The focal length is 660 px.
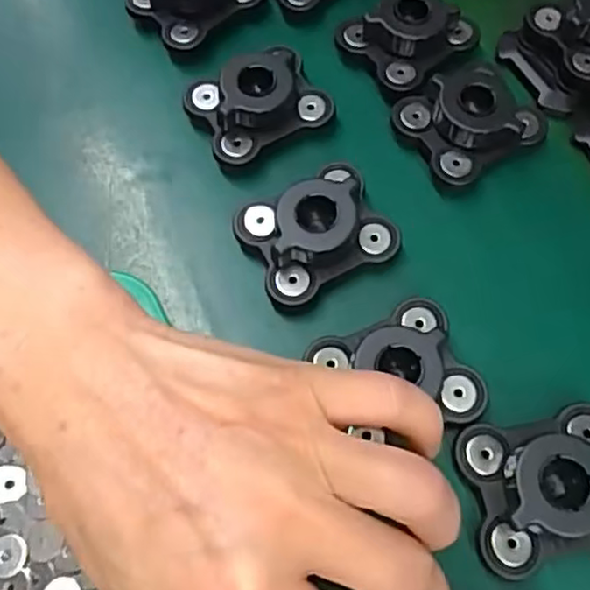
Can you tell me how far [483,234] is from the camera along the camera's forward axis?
296 mm

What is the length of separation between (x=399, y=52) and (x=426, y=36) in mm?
14

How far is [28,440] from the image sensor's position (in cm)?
19.1

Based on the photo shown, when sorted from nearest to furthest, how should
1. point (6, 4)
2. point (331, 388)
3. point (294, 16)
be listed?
point (331, 388) < point (294, 16) < point (6, 4)

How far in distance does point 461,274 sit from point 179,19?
0.18 m

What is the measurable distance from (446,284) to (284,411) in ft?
0.44

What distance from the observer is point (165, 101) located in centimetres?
73.1

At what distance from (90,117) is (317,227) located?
57.3cm

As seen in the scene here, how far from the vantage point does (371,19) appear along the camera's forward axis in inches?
11.73

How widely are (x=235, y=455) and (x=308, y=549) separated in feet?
0.10

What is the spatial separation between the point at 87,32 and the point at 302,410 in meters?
0.60

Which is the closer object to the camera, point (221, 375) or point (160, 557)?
point (160, 557)

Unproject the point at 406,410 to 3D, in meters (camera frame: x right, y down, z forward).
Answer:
(0.033, 0.033, 0.195)

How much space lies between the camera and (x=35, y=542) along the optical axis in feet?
0.78

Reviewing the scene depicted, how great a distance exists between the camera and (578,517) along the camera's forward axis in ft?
0.73

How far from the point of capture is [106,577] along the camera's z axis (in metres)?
0.19

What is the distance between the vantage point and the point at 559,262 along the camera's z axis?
11.92 inches

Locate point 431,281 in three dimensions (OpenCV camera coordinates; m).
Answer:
(0.062, -0.006, 0.297)

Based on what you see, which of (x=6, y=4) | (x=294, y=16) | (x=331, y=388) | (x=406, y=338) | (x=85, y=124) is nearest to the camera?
(x=331, y=388)

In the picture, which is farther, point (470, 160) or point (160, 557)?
point (470, 160)

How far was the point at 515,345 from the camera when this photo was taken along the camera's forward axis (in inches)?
12.15

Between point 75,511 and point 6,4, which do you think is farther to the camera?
point 6,4

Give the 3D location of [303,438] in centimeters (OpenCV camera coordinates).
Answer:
(0.3, 3.9, 18.9)
